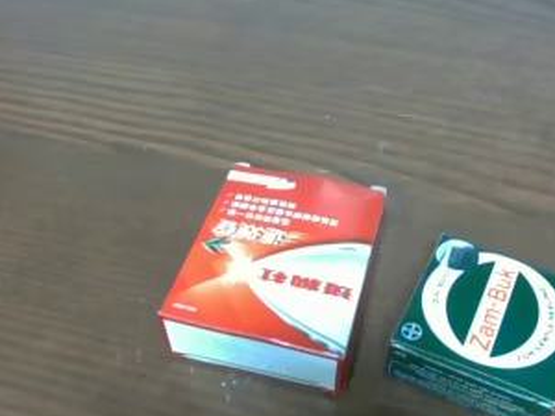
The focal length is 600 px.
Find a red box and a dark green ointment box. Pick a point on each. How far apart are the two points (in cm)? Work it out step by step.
Red box: at (259, 307), depth ~ 22.4 cm
Dark green ointment box: at (485, 326), depth ~ 22.7 cm
Gap in the image plane ~ 8.5 cm
Depth gap = 22.7 - 22.4 = 0.3 cm
Straight-line distance = sqrt(gap in the image plane**2 + depth gap**2) = sqrt(8.5**2 + 0.3**2) = 8.5 cm
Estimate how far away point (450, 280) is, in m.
0.24
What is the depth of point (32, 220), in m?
0.28
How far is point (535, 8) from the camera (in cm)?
43.3
